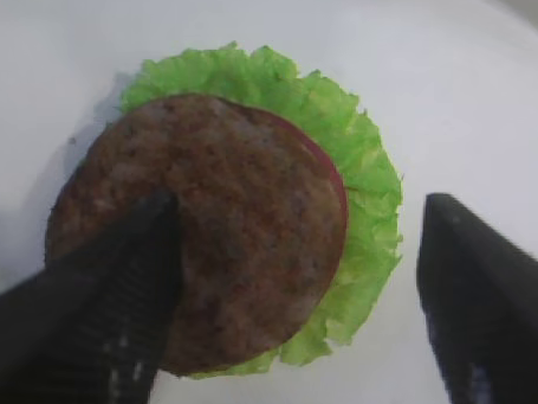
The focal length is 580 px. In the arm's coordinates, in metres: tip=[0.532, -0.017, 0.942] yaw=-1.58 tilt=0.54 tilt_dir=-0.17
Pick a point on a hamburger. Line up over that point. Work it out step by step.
Hamburger: pixel (299, 300)
Going straight down, the gripper lands at: (276, 222)
Offset right in the image ≈ 0.006 m
Offset up in the image ≈ -0.024 m
Image right, in the arm's axes = (cos(yaw), sin(yaw)) = (cos(-1.58), sin(-1.58)) = (-0.009, -1.000)
Image up, in the arm's axes = (-sin(yaw), cos(yaw)) = (1.000, -0.009)
Move = offset right · image right + offset up · image up = 0.006 · (-0.009, -1.000) + (-0.024) · (1.000, -0.009) = (-0.024, -0.006) m
New position = tip + move = (0.532, -0.017) + (-0.024, -0.006) = (0.508, -0.023) m
Length of the move = √((-0.024)² + (-0.006)²) = 0.025 m
Lined up before moving (within 0.02 m)? 0.025 ≥ 0.02, so no
